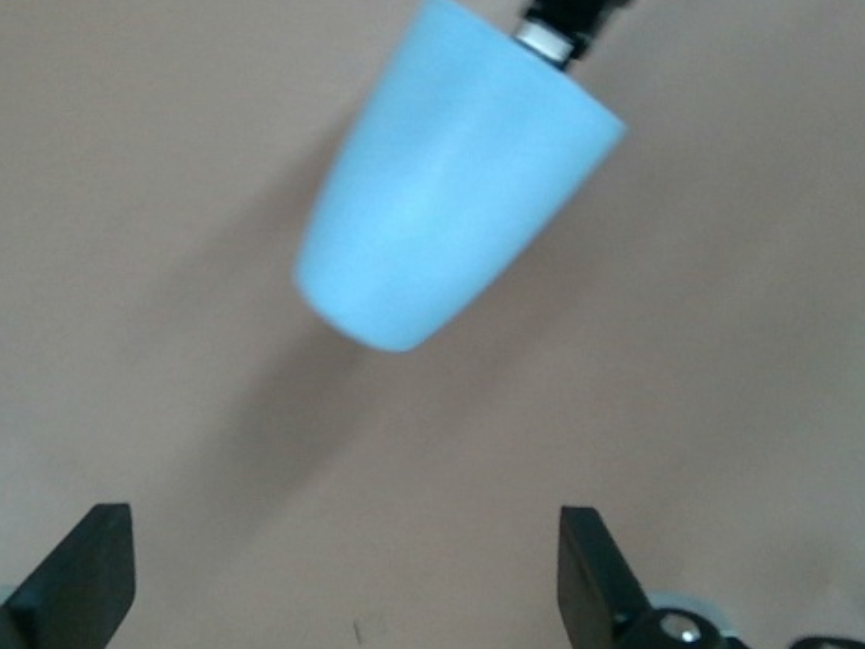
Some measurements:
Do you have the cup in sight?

Yes

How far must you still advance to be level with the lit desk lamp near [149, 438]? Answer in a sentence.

I don't see any lit desk lamp in this image.

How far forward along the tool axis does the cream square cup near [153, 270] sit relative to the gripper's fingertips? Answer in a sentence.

I can't tell, because I don't see any cream square cup.

